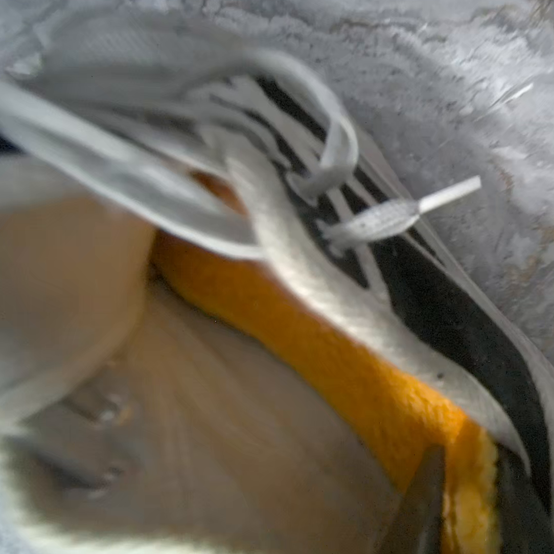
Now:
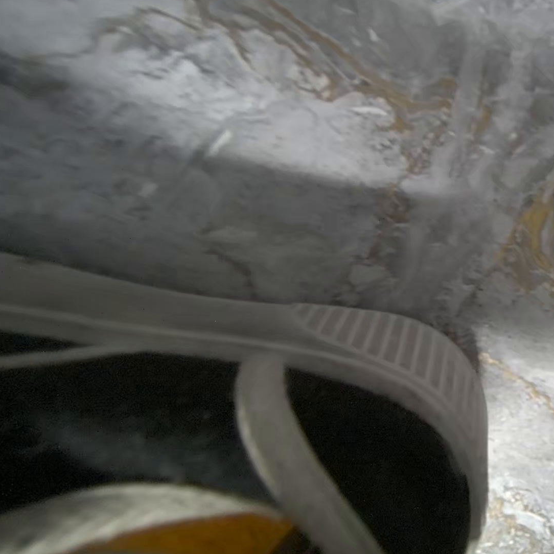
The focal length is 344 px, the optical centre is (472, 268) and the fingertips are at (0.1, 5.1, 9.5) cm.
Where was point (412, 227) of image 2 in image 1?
out of view
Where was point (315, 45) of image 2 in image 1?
out of view
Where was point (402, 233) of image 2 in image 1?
out of view
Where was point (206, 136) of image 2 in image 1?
[516, 84]
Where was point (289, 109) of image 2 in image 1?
out of view
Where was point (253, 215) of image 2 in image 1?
[528, 142]
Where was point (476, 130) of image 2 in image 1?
out of view
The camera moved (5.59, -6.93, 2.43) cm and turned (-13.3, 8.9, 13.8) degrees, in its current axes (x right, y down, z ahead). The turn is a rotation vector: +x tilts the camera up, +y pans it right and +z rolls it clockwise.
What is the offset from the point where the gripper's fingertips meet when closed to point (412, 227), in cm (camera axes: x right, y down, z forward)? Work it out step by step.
Same point in image 1: out of view, so can't triangulate
Estimated depth ≈ 11.7 cm
Right of the camera = (x - centre x) · depth / focal length = (412 - 472) · 11.7 / 344 = -2.0 cm
Down from the camera = (y - centre y) · depth / focal length = (227 - 268) · 11.7 / 344 = -1.4 cm
Offset = (right, down, depth) - fingertips = (-2.0, -1.4, 11.7) - (0.1, 5.1, 9.5) = (-2.1, -6.5, 2.2) cm
Is that point where the fingertips would close? no
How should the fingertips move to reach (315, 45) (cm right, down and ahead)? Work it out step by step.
Same point in image 1: out of view, so can't triangulate
Estimated depth ≈ 10.2 cm
Right of the camera ≈ -4.7 cm
Down from the camera ≈ -6.2 cm
Offset = (right, down, depth) - fingertips = (-4.7, -6.2, 10.2) - (0.1, 5.1, 9.5) = (-4.8, -11.3, 0.7) cm
Is that point where the fingertips would close? no
